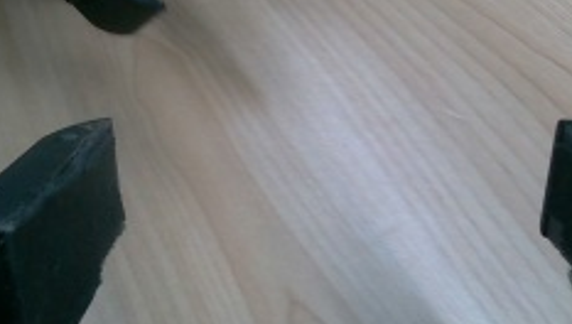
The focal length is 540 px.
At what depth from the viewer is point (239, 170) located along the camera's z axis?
0.606 feet

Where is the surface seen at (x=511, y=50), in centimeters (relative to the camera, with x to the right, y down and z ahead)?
(8.4, -4.2, 19.6)

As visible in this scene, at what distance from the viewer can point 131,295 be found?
16.8 cm

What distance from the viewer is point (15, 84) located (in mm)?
216

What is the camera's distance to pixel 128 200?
184 millimetres

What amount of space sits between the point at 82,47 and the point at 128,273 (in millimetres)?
104

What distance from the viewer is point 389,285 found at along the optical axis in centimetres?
16.0

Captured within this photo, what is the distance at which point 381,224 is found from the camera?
16.9 centimetres

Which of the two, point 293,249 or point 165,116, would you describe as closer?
point 293,249

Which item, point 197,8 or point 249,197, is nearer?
point 249,197

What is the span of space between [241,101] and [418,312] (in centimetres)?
9.5

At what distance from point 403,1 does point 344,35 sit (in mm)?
30

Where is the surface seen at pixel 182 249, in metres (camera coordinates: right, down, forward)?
(-0.033, 0.027, 0.173)

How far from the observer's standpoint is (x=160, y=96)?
204mm

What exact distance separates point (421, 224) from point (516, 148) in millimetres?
43

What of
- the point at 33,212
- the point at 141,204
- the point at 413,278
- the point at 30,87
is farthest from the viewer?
the point at 30,87

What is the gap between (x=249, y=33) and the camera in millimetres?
215

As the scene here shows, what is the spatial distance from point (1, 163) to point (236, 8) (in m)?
0.110

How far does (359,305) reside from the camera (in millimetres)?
158

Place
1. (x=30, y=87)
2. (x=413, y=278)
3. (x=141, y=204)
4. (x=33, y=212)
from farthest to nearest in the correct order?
(x=30, y=87) → (x=141, y=204) → (x=413, y=278) → (x=33, y=212)

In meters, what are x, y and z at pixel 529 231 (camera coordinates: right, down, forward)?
(0.073, 0.021, 0.163)

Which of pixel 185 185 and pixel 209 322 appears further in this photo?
pixel 185 185

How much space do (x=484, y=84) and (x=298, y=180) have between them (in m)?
0.076
